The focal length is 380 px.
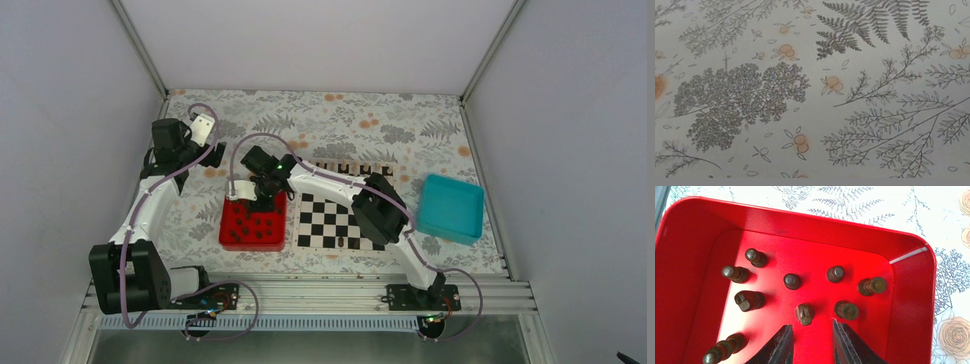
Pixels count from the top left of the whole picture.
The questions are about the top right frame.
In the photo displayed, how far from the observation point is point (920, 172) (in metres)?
0.289

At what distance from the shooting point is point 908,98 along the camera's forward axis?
0.321 metres

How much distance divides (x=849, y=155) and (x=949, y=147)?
0.074m

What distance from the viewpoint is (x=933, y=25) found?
1.165 feet

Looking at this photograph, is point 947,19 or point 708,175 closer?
point 708,175

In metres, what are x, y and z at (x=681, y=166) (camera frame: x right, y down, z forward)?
(-0.114, 0.067, 0.316)

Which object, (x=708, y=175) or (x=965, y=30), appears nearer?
(x=708, y=175)

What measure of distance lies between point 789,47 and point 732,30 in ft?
0.222

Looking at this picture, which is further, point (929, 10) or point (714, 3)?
point (714, 3)

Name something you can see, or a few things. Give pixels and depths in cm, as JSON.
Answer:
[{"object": "flowered desk", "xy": [881, 106], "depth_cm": 32.1}]

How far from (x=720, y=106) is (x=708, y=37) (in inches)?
3.47

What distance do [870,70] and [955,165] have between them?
10.4 cm

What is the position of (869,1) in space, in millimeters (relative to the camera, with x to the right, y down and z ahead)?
(54, -86, 381)

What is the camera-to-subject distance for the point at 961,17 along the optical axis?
13.98 inches

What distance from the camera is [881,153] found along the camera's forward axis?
0.300m

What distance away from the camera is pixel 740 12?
0.400 metres

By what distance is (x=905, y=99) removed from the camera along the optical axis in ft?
1.053

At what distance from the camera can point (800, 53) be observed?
360 millimetres
